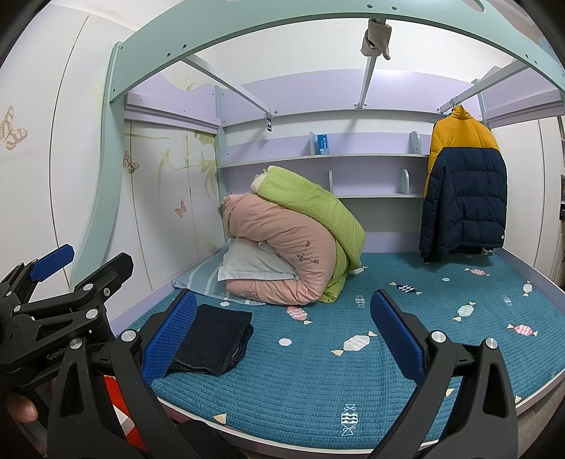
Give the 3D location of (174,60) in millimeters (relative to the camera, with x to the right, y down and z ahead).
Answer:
(-320, -504, 434)

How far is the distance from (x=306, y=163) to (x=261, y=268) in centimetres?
73.2

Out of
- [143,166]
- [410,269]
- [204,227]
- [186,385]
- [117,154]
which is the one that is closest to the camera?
[186,385]

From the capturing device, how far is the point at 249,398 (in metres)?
0.432

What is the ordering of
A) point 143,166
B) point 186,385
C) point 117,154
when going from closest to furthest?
1. point 186,385
2. point 117,154
3. point 143,166

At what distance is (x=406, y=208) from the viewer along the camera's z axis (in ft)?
4.067

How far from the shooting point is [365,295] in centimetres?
89.2

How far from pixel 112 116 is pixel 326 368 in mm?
1153

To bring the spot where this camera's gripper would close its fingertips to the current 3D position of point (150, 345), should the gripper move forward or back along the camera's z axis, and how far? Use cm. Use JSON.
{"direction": "back", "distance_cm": 6.2}

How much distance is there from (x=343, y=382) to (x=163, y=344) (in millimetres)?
577

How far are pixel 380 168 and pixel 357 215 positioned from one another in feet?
1.116

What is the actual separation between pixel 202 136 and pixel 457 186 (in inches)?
59.19

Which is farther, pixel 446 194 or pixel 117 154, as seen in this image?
pixel 446 194

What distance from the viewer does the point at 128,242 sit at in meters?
0.744

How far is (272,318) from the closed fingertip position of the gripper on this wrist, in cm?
74.8

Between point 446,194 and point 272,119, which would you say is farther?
point 272,119

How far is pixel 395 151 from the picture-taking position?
1.151 meters

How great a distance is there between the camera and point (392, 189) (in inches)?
47.13

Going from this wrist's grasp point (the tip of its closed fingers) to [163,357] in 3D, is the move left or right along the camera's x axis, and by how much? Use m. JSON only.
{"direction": "left", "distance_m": 0.054}

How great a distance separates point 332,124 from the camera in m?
1.248

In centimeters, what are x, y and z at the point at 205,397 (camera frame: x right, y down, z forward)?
(-20.3, 44.4, 42.3)

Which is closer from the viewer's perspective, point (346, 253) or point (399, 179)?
point (346, 253)

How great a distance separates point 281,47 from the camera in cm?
113.7

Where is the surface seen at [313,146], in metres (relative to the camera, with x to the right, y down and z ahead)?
(0.185, -0.493, 1.198)

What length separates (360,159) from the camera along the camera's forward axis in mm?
1210

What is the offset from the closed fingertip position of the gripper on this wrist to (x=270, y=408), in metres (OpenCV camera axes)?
(-0.030, 0.403, 0.271)

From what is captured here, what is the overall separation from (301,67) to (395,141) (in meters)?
0.794
